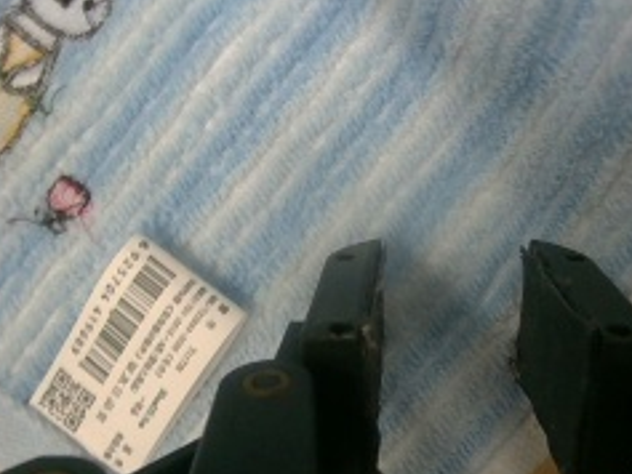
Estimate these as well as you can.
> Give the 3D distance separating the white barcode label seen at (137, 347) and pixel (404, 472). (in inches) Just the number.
2.3
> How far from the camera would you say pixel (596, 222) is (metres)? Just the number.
0.108
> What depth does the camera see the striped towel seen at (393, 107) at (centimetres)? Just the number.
11.7
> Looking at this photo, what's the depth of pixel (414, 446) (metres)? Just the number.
0.111
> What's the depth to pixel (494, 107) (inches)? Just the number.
4.5
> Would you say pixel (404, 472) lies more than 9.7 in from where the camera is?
nope
